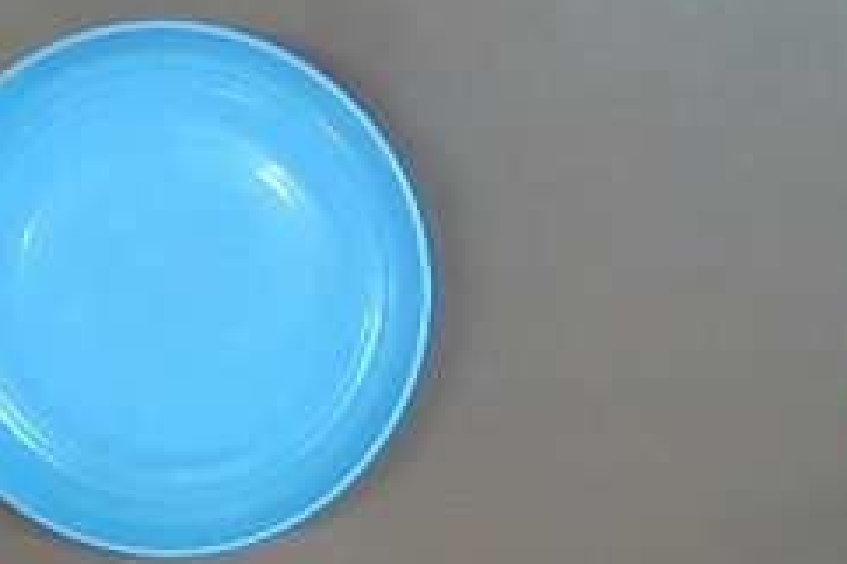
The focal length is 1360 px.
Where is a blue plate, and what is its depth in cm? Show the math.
Location: (162, 243)
Opposite edges: (164, 22), (164, 555)
Apparent span = 555 - 22 = 533 px
Actual span ≈ 19.8 cm
Depth = focal length · actual span / apparent span = 1360 · 19.8 / 533 = 50.5 cm
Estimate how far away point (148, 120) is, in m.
0.51
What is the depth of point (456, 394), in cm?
53.0
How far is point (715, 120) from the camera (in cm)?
50.6
